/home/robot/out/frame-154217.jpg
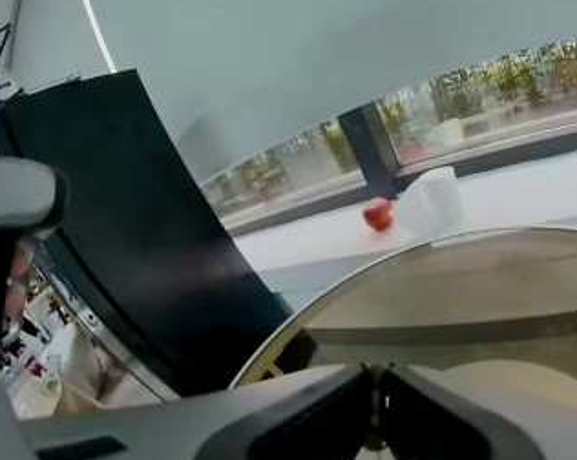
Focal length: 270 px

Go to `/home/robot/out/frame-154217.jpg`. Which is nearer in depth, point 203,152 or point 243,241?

point 203,152

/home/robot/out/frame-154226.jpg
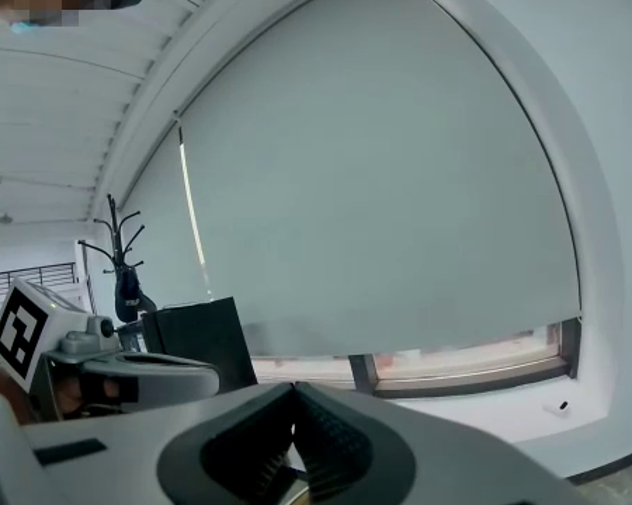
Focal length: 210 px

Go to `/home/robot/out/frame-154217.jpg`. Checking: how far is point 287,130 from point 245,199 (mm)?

770mm

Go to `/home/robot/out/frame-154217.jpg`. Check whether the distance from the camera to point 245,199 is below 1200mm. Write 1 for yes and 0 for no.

0

